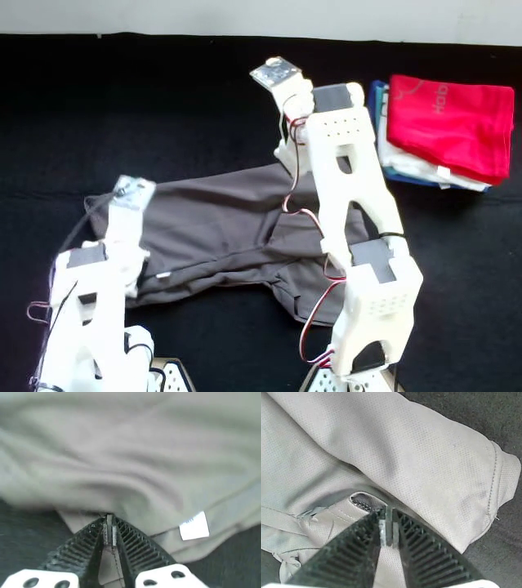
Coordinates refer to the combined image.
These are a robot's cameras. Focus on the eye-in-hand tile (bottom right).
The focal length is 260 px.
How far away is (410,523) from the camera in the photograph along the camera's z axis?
0.119m

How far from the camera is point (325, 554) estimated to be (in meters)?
0.097

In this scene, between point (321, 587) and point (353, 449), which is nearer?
point (321, 587)

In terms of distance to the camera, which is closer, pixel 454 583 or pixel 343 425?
pixel 454 583

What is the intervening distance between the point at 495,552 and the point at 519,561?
0.025 meters

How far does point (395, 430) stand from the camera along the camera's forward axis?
135 millimetres

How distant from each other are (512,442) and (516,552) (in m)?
0.099

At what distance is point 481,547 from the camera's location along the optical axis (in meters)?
0.224

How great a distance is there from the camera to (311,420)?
0.140 meters

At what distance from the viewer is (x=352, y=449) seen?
142 millimetres

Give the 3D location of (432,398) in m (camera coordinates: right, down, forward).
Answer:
(0.030, -0.067, 0.183)

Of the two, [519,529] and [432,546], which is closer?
[432,546]

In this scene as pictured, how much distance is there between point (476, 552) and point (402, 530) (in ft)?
0.448

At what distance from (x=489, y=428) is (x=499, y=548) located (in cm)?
10.7

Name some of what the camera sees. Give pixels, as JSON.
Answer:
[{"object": "sleeve", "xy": [459, 483]}]

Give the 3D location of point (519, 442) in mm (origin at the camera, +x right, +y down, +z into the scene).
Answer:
(100, -37, 192)

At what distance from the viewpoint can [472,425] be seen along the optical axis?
18.9 centimetres

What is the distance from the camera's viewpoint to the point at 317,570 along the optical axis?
0.090 metres
